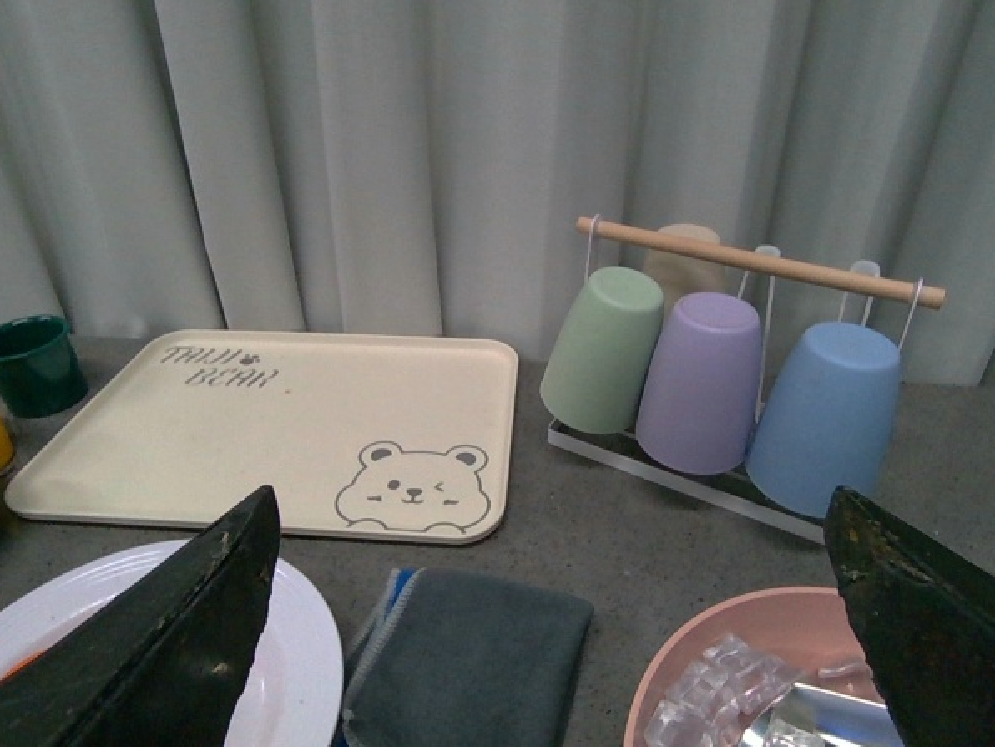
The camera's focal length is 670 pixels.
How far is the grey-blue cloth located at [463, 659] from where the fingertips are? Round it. 31cm
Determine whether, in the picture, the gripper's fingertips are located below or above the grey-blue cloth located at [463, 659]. above
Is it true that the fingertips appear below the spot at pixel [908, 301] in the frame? yes
